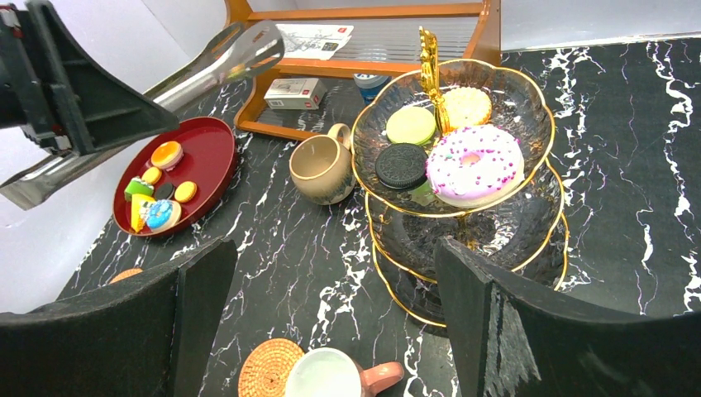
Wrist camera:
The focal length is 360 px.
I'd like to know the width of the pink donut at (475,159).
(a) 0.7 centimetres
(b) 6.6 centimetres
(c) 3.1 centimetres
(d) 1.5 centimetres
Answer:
b
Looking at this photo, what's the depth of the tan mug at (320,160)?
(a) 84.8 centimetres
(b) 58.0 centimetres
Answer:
b
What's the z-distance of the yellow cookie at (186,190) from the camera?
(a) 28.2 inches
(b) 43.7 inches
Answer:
a
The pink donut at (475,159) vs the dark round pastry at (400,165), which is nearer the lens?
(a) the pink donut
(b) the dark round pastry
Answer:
a
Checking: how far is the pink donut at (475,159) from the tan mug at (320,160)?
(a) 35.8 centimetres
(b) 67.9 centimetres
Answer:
a
